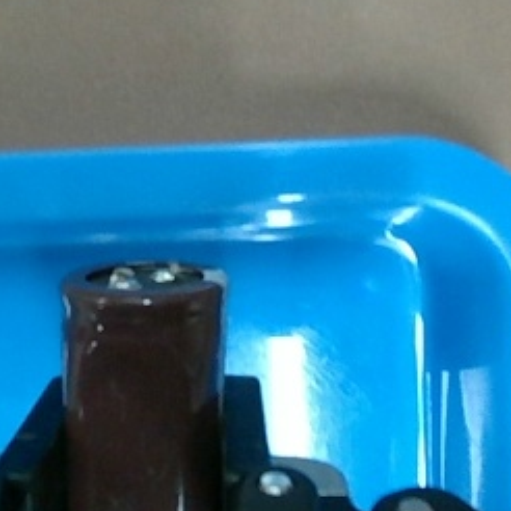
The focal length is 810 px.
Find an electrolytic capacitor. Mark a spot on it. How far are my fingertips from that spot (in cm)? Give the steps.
Where the fingertips would meet: at (149, 452), depth ≈ 16.4 cm
Electrolytic capacitor: at (142, 451), depth ≈ 12.4 cm
Forward = object depth - fingertip depth = 12.4 - 16.4 = -4.0 cm
Right of the fingertips ≈ 0.1 cm
Down from the fingertips ≈ -1.5 cm
Total distance = √(forward² + right² + down²) = √((-4.0)² + 0.1² + (-1.5)²) = 4.3 cm
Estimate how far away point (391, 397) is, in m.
0.192
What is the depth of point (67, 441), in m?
0.132
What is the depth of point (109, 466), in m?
0.125
